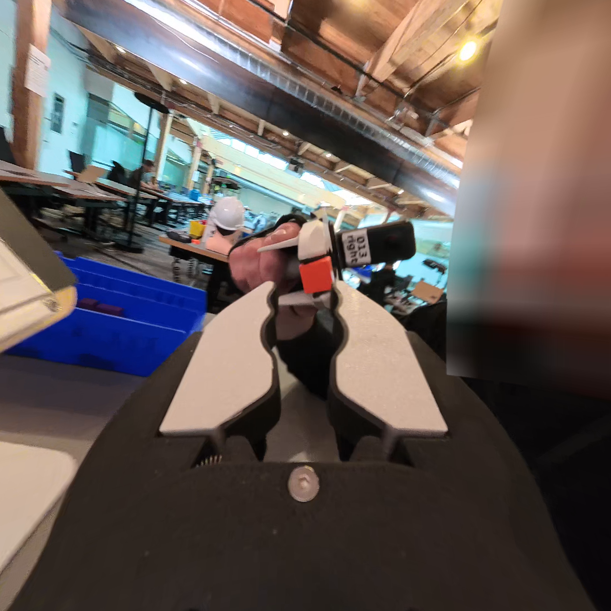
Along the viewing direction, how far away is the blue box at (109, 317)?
0.36 meters
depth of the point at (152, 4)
2.65 meters
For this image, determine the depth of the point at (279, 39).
3.03 meters
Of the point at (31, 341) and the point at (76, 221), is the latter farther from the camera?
yes
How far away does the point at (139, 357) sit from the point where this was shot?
0.40 meters
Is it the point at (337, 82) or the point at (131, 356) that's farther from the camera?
the point at (337, 82)
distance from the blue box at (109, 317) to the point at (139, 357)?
0.08 meters
